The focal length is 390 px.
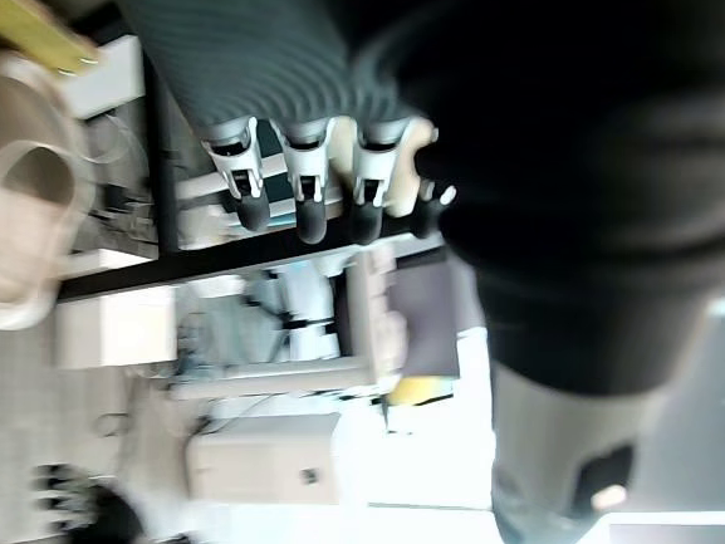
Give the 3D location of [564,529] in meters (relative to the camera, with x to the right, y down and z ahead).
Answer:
(0.052, 0.066, 0.095)

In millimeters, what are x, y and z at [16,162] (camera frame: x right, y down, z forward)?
(-291, -92, 343)

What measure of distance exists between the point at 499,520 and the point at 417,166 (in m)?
0.106

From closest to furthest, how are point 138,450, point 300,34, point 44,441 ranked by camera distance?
point 300,34, point 44,441, point 138,450

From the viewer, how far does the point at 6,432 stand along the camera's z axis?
677mm

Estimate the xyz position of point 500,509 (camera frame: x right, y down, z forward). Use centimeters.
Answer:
(4.0, 6.8, 10.7)

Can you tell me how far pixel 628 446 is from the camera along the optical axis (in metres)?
0.064

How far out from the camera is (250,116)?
9.1 cm

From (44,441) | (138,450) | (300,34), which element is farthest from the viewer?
(138,450)

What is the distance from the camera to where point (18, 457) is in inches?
27.01

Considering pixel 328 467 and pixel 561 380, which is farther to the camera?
pixel 328 467

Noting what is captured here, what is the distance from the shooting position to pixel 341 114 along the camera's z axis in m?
0.072

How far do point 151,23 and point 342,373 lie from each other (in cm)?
99.5

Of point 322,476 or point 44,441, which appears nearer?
point 44,441

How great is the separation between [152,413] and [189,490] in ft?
0.889

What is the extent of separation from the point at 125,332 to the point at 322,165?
844 mm

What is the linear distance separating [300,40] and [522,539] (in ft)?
0.431

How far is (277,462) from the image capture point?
112.5 cm

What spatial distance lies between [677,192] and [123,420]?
1.092 metres

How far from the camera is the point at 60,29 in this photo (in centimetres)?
38.2

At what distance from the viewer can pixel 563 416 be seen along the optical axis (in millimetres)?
62

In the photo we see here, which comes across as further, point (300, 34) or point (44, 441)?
point (44, 441)

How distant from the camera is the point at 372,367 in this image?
38.66 inches
